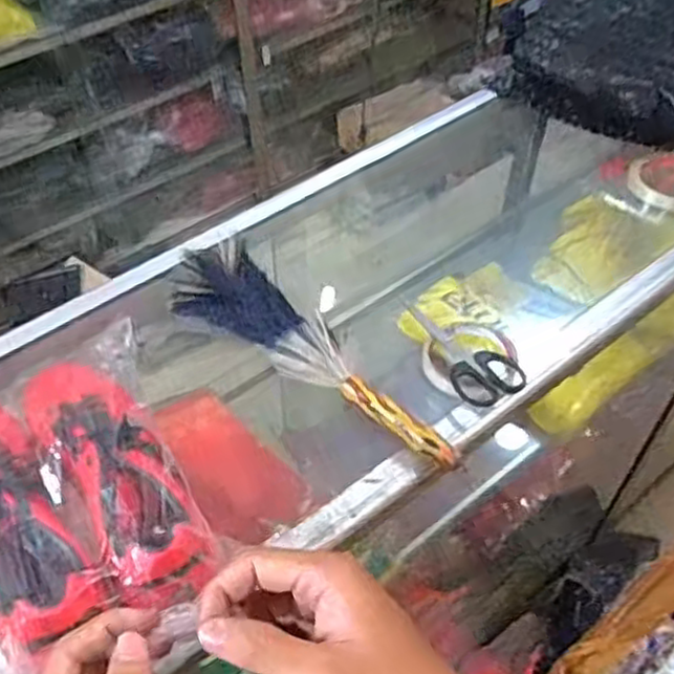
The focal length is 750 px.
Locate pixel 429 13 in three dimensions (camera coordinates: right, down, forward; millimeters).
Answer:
(293, -1058, 2583)

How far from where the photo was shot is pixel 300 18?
2.230 meters

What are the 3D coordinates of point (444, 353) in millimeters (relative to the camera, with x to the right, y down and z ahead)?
(96, 17, 693)

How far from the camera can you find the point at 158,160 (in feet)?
6.757

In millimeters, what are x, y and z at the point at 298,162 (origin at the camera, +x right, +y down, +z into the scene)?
(-137, -574, 2552)

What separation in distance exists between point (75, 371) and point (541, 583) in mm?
1022

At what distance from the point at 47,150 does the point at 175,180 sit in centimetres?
36.9

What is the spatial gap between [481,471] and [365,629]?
0.744 meters

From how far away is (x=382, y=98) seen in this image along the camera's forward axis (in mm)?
2331

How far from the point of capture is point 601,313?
896mm

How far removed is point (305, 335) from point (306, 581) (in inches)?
13.34

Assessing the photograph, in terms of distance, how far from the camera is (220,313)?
0.718 m

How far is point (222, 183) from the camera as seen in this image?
219.1 cm

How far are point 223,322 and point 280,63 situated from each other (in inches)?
70.87

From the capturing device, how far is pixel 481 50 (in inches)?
106.79

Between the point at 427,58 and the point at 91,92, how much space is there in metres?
1.269

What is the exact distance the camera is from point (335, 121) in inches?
92.19

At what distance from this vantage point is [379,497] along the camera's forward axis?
0.592 metres
